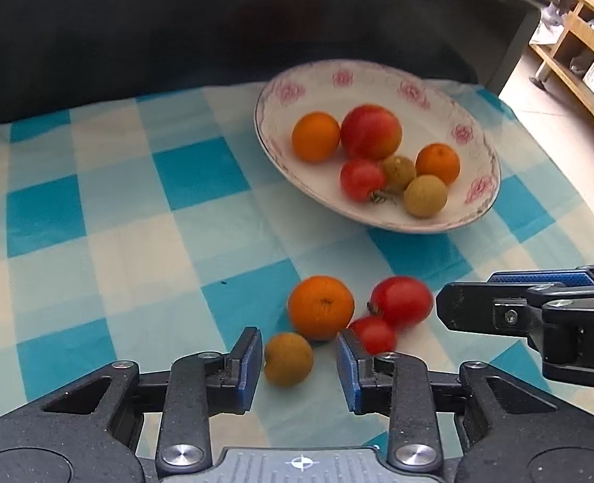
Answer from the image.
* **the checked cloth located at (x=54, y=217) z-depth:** 22 cm
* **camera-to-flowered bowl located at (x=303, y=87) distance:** 30 cm
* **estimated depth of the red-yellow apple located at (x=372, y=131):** 25 cm
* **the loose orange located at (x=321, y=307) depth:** 19 cm
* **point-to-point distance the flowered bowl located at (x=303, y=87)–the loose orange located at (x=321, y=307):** 19 cm
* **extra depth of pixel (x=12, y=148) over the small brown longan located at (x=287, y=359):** 6 cm
